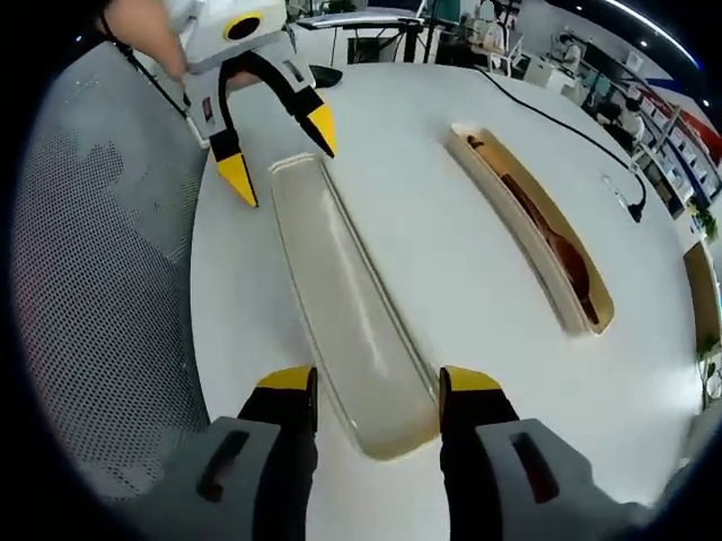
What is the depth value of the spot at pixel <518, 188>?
7.2 inches
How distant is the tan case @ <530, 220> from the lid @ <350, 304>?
5.8 inches
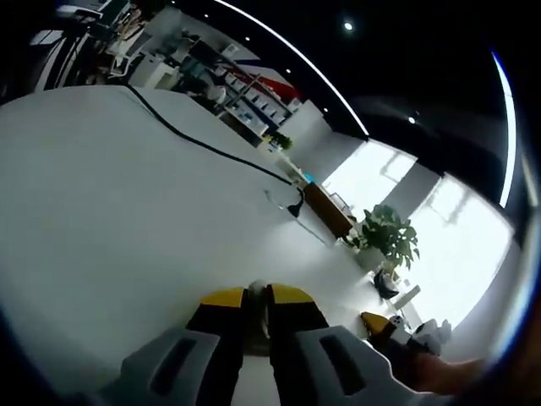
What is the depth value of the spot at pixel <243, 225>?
9.3 inches
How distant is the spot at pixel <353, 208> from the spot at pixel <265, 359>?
142.5 inches
